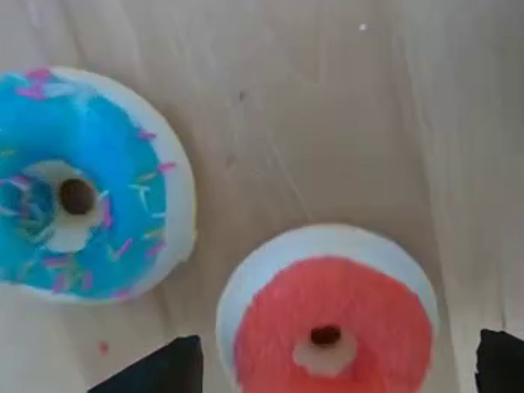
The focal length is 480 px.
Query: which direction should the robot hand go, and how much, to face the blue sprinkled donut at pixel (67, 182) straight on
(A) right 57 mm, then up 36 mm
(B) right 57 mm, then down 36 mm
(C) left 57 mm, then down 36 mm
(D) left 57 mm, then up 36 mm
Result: D
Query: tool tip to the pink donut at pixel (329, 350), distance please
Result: 2 mm
